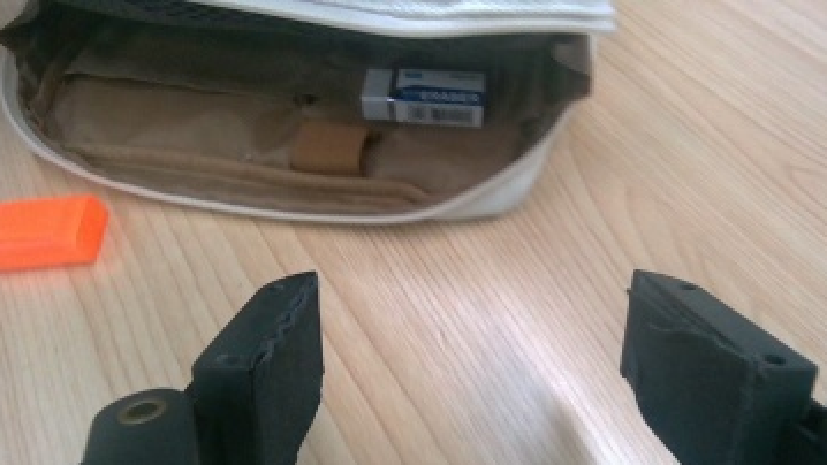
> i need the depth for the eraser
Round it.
About 17cm.
